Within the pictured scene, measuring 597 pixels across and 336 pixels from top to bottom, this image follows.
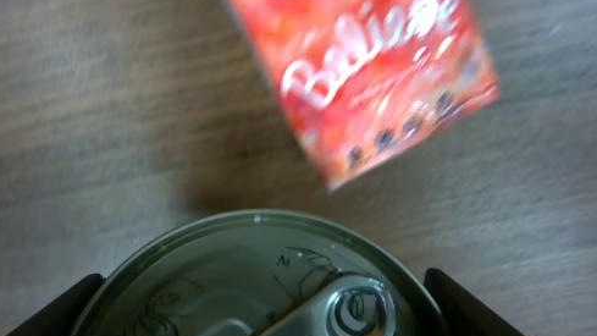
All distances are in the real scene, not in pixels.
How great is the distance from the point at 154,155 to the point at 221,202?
2.7cm

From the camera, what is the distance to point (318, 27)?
85 mm

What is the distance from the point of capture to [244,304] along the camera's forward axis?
0.249 feet

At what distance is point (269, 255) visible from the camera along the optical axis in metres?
0.079

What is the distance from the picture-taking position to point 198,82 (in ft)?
0.377

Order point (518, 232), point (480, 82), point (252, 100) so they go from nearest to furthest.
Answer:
point (480, 82), point (252, 100), point (518, 232)

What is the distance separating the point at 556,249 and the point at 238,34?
0.473ft

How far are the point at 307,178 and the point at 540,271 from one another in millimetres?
104

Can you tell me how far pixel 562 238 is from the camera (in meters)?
0.160

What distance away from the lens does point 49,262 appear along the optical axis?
12.8cm

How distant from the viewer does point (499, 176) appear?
0.144m

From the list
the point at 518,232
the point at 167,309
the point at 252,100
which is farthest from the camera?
the point at 518,232

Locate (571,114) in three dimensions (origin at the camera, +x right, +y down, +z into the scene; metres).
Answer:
(0.092, -0.018, 0.140)

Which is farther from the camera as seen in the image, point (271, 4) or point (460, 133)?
point (460, 133)

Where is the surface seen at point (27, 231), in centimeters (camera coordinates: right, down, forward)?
(-8.9, 2.1, 12.3)

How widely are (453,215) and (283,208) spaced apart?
62mm

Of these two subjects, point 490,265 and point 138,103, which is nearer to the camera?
point 138,103

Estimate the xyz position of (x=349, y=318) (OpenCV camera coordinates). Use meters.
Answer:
(0.009, 0.028, 0.076)

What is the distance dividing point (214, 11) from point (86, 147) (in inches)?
2.23

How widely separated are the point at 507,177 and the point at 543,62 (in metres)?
0.040

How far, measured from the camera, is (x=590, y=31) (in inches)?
5.10

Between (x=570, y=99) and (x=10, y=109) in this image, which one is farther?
(x=570, y=99)

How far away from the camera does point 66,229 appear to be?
125 millimetres
